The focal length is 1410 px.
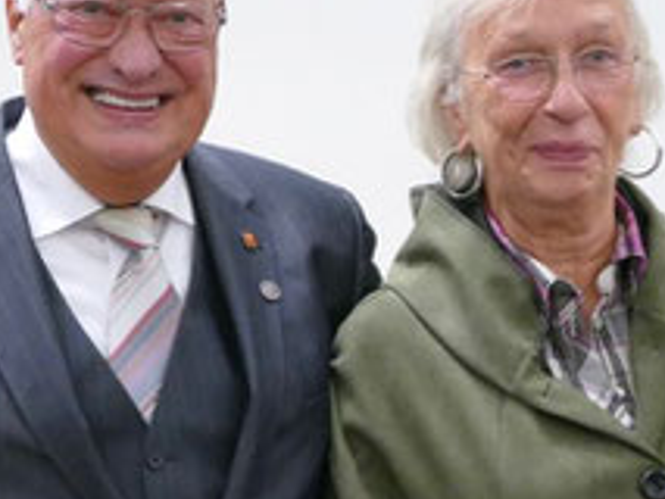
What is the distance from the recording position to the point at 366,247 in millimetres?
1782

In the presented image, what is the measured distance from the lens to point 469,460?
142cm

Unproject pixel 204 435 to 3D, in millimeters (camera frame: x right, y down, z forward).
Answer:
(-135, 196, 1472)

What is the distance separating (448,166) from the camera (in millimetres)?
1619

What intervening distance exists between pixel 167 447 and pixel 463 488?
1.01 feet

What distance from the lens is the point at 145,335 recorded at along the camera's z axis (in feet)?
4.93

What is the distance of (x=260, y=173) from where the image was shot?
5.69ft

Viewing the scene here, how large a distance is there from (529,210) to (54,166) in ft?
1.69

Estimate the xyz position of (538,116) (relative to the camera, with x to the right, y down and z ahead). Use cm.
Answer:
(21, -14, 148)

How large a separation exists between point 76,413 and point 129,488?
99 millimetres

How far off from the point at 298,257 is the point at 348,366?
0.17 m

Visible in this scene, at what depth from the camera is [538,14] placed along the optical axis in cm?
148

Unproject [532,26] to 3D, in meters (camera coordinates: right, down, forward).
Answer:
(0.20, -0.23, 1.48)

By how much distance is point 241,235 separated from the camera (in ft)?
5.24

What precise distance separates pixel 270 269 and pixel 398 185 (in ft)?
4.12

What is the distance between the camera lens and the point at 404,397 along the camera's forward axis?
1482 mm

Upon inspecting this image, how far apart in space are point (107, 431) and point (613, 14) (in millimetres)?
681

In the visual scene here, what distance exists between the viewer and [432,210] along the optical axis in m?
1.59
